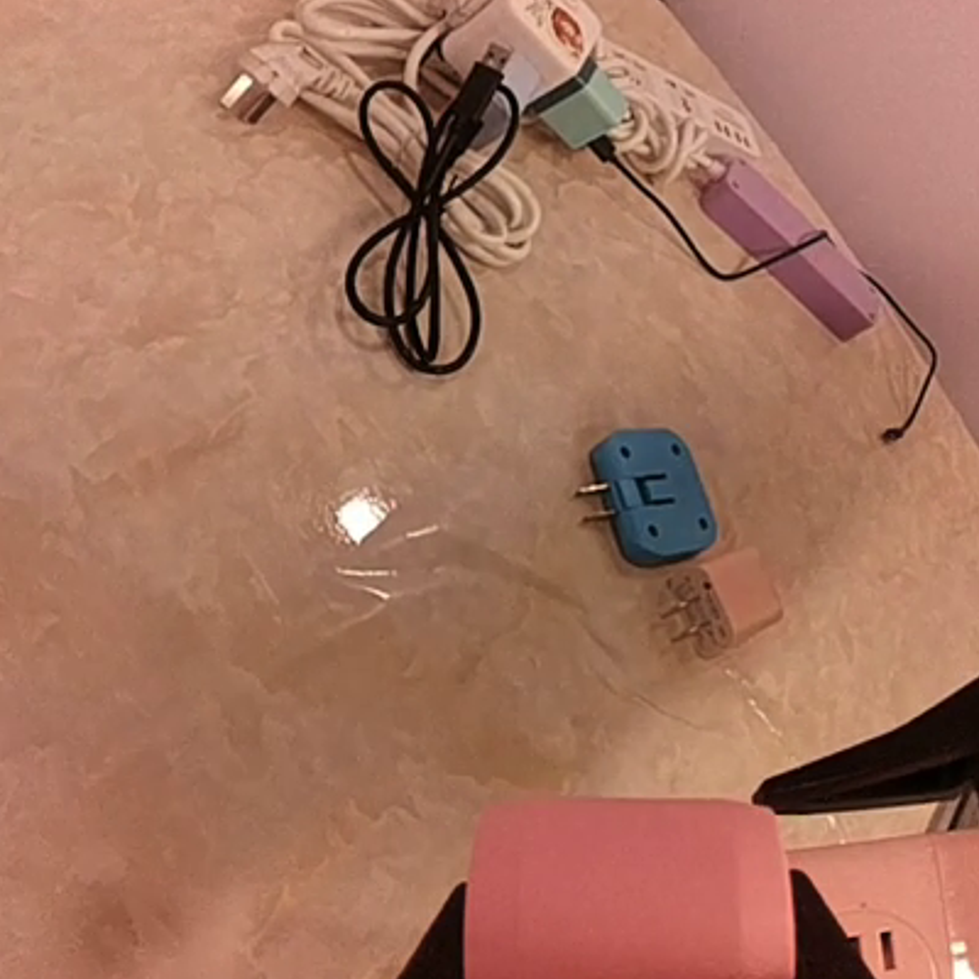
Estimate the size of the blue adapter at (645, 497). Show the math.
Physical span ≈ 6.8 cm
Edge pixels: (621, 432), (671, 565)
Apparent span = √((671 − 621)² + (565 − 432)²) = 142 px
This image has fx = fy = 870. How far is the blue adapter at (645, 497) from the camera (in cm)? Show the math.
Distance = focal length × physical span ÷ apparent span = 870 × 6.8 ÷ 142 = 41.7 cm
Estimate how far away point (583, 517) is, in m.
0.396
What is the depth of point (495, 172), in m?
0.404
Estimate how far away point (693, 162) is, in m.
0.571
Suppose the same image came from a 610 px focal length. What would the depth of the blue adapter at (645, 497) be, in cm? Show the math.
Distance = focal length × physical span ÷ apparent span = 610 × 6.8 ÷ 142 = 29.2 cm
